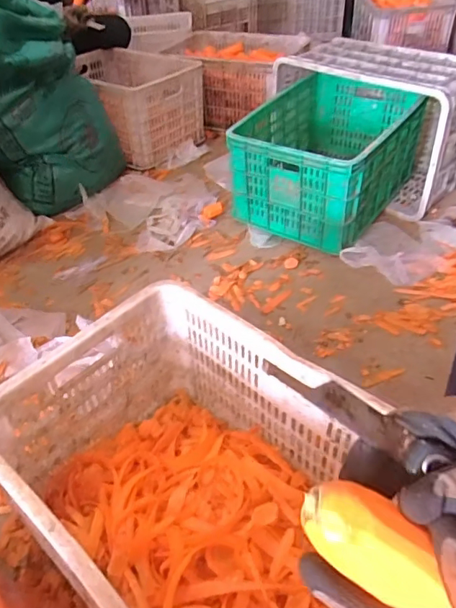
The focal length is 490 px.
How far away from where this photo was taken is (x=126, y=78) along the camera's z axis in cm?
184.8

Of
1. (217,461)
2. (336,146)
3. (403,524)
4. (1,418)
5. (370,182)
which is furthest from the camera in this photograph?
(336,146)

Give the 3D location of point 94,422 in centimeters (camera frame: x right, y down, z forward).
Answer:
(-21.3, 18.6, 77.5)

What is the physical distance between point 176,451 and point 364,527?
1.775 feet

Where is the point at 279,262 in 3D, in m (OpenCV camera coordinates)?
(0.123, -0.103, 1.201)

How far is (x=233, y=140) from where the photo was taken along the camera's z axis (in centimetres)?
117.4

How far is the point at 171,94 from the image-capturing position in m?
1.56

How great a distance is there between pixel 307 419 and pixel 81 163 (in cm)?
99.1

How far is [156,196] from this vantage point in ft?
4.64

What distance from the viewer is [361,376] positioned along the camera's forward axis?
94.4 cm

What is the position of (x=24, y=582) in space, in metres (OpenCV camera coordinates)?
(-0.289, 0.394, 0.706)

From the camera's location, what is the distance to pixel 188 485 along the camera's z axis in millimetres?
739

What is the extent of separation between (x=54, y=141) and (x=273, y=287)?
706mm

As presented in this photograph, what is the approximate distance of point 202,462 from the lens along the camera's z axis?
756mm

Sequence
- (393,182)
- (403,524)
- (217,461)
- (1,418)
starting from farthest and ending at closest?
(393,182)
(217,461)
(1,418)
(403,524)

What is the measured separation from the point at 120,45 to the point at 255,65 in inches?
21.86

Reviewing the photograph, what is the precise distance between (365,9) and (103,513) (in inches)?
102.99

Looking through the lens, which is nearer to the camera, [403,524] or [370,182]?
[403,524]

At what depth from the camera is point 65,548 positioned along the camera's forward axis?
0.48m

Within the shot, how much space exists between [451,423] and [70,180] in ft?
4.04

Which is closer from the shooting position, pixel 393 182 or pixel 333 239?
pixel 333 239

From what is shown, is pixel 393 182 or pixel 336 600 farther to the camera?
pixel 393 182

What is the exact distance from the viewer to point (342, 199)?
110.5 cm
